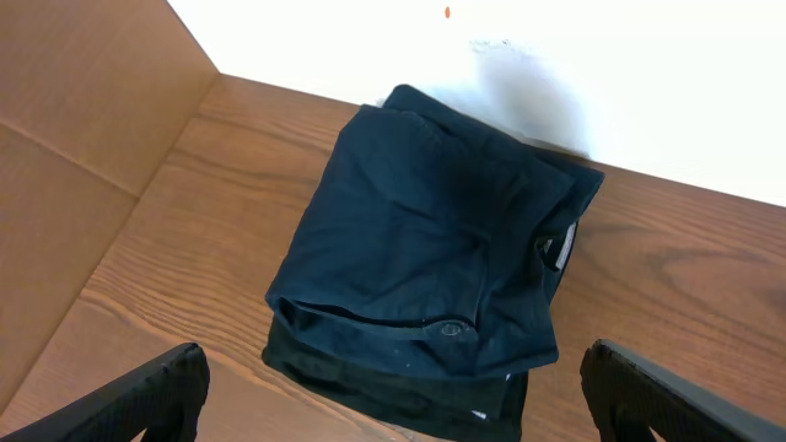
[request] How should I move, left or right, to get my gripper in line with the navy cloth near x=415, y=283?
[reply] Right.
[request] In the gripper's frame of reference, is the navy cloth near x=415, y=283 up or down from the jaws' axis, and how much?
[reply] Down 12.7 cm.
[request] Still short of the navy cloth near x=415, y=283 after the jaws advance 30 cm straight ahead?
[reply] No.
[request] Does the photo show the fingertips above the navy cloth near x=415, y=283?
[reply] No.
